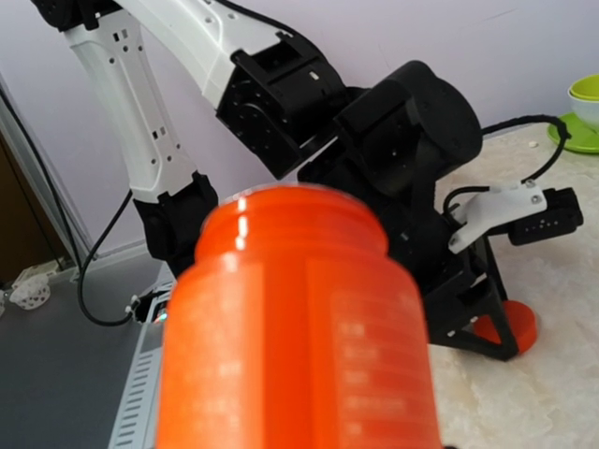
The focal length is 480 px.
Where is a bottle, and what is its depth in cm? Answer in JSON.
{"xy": [296, 331], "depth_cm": 6.8}
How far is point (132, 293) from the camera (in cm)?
65.2
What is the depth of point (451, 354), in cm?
38.0
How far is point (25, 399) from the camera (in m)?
0.502
